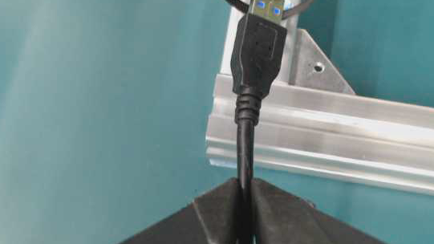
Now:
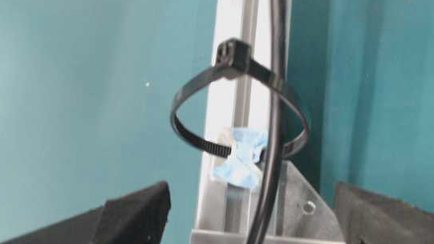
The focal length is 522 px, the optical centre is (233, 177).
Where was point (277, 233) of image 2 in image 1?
[290, 84]
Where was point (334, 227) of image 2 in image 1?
[338, 85]
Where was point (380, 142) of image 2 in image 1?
[384, 36]
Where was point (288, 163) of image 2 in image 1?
[303, 30]
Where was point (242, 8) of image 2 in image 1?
out of view
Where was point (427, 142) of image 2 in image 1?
[424, 39]
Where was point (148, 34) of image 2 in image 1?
out of view
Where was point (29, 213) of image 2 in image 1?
[75, 69]
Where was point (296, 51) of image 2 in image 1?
out of view
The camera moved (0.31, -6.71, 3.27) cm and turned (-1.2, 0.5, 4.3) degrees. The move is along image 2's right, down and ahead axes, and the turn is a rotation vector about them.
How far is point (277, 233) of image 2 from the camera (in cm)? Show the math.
In image 1: (290, 84)
Lens distortion: small
With the camera's turn undone = (290, 84) rotated by (1.2, -0.5, -4.3) degrees = (278, 69)
Shift in y = 69 - 233 = -164 px
Pixels from centre = 69 - 177 = -108 px
Depth = (focal length × move down - pixels from centre × move ahead) / shift = (522 × (-6.71) - (-108) × 3.27) / (-164) = (-3502.62 - (-353.16)) / (-164) = -3149.46 / (-164) = 19.2 cm
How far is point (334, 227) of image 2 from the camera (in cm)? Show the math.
In image 1: (338, 85)
Lens distortion: small
With the camera's turn undone = (338, 85) rotated by (1.2, -0.5, -4.3) degrees = (326, 66)
Shift in y = 66 - 227 = -161 px
Pixels from centre = 66 - 177 = -111 px
Depth = (focal length × move down - pixels from centre × move ahead) / shift = (522 × (-6.71) - (-111) × 3.27) / (-161) = (-3502.62 - (-362.97)) / (-161) = -3139.65 / (-161) = 19.5 cm
